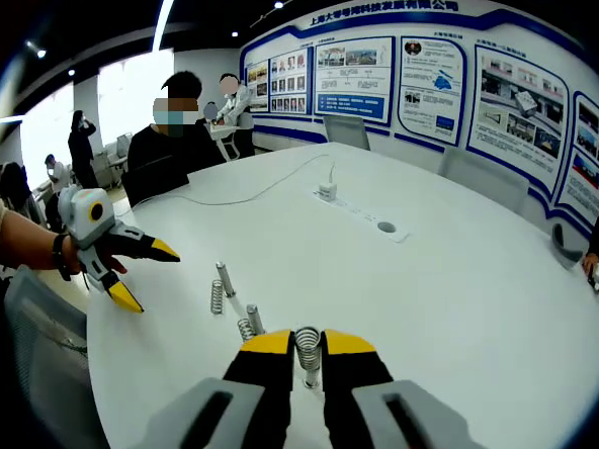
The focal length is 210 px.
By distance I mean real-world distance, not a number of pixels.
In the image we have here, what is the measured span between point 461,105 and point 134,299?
221.8cm

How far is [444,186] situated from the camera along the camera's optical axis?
2.140ft

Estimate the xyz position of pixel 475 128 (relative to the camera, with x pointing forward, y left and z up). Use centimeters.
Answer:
(123.0, -149.6, 84.7)

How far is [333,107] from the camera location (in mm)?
2425

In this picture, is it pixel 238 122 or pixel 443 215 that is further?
pixel 238 122

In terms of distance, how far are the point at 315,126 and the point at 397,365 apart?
3067 millimetres

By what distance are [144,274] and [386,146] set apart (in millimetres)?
2366

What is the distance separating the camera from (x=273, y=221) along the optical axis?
434 millimetres

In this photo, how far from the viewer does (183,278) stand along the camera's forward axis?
296 mm

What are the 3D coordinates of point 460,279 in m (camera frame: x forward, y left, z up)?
(0.281, -0.277, -0.093)

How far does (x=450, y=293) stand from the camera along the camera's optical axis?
0.847 ft

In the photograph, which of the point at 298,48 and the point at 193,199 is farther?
the point at 298,48

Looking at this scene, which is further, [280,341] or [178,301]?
[178,301]

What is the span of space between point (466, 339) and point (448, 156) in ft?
2.662

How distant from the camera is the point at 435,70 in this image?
125.8 cm

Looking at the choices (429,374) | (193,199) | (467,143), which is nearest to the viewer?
(429,374)

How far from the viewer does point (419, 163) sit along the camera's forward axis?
1.849m

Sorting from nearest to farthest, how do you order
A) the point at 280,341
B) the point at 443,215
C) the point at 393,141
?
the point at 280,341
the point at 443,215
the point at 393,141

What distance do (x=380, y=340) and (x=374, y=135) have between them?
2363 millimetres

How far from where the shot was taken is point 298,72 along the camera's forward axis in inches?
102.50

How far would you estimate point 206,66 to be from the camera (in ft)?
11.107

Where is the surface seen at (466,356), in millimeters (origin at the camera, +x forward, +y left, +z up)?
(167, -210, -166)

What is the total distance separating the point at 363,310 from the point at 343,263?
3.71 inches
